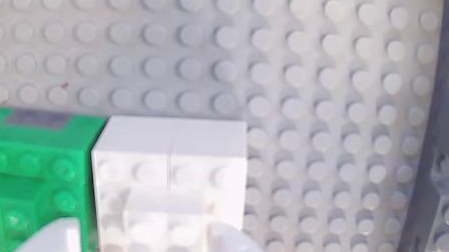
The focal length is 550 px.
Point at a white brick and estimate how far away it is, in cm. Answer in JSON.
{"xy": [170, 183], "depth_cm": 11.5}
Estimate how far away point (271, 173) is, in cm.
13.4
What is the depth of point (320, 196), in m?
0.134
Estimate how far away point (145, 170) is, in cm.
11.4
